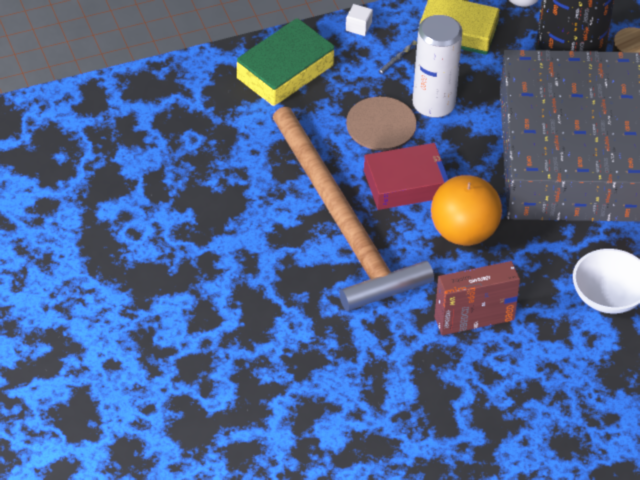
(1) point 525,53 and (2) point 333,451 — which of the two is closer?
(2) point 333,451

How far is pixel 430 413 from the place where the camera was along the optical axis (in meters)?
3.377

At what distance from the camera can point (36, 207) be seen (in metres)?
3.557

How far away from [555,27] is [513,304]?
0.396m

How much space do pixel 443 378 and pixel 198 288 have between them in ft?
1.017

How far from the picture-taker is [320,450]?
333.9 cm

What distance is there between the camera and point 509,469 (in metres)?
3.330

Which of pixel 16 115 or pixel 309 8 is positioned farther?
pixel 309 8

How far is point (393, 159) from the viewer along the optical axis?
3585mm

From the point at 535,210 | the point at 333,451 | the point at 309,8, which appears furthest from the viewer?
the point at 309,8

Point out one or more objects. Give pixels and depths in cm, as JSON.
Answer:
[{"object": "box", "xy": [404, 175], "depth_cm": 356.9}, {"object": "sponge", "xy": [470, 21], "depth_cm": 373.9}]

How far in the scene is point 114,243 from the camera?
3.525m

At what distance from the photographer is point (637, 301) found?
11.332ft

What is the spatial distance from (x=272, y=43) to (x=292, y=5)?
1.405 m

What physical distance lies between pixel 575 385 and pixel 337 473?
0.302 meters

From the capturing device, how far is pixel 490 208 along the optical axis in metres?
3.493

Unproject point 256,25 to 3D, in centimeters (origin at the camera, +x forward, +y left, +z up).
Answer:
(505.8, 10.8, 36.4)

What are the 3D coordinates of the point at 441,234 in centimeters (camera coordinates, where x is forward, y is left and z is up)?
(351.8, -14.3, 0.6)
